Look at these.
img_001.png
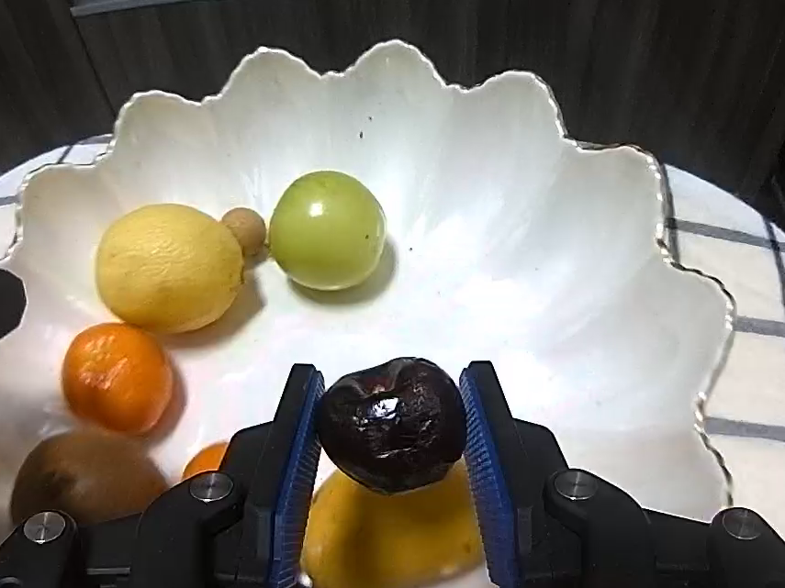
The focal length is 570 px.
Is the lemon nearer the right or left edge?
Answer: left
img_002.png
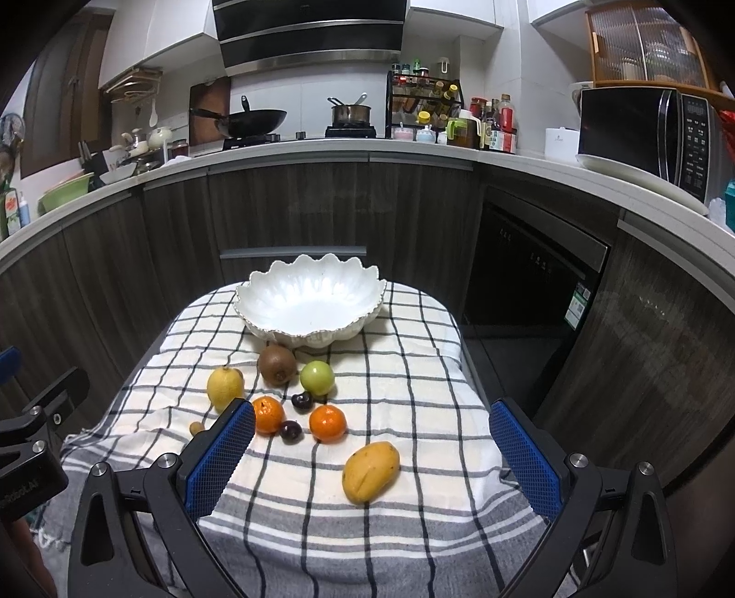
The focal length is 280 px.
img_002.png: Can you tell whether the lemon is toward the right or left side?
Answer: left
